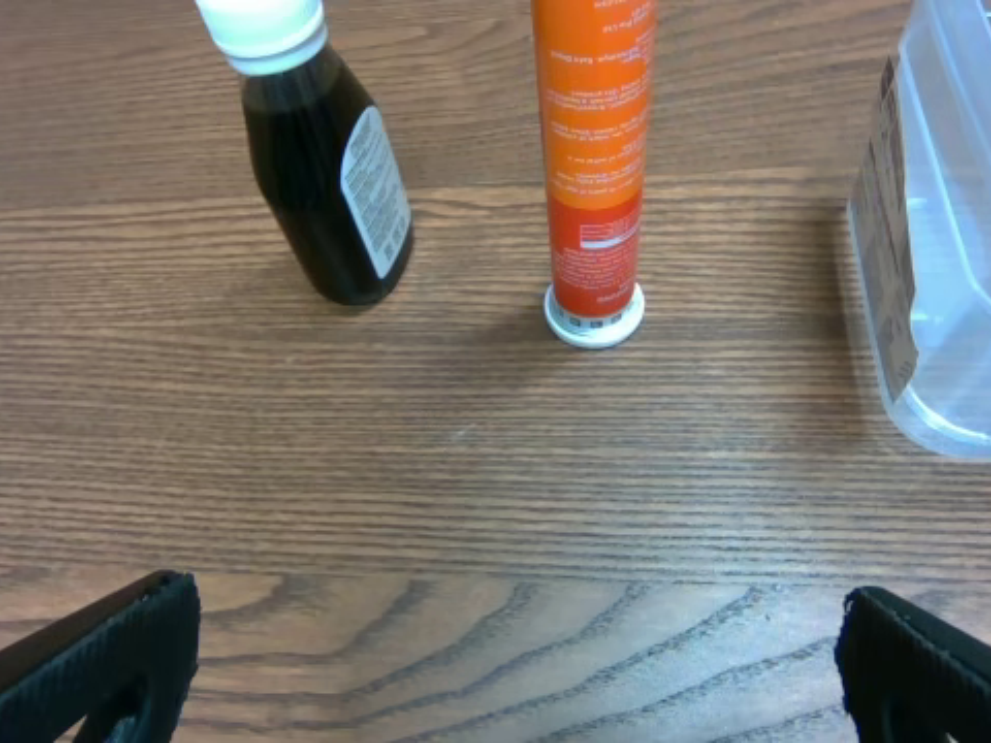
Operator: Which way does the orange tube slide in the picture if it's pulled away from the white cap at (x=259, y=40), left or right?
Robot: right
Operator: If my eyes are on the white cap at (x=259, y=40) and I'm where the camera is, should I glance left or right to spot the orange tube?
Robot: right
